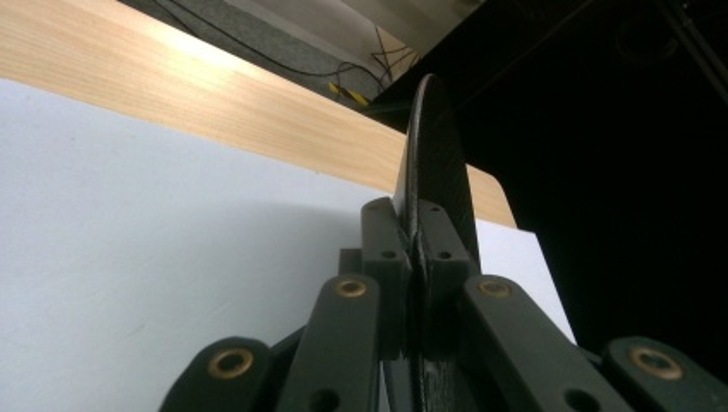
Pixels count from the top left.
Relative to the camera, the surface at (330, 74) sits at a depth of 176cm.
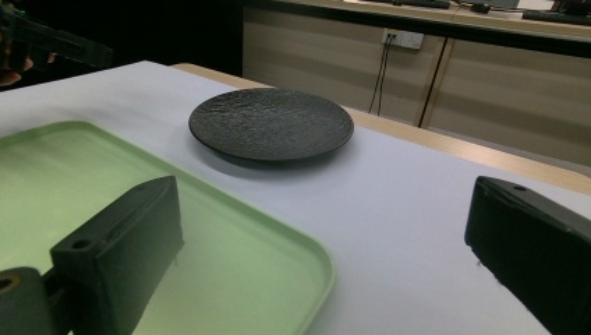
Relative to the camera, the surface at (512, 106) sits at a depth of 131cm.
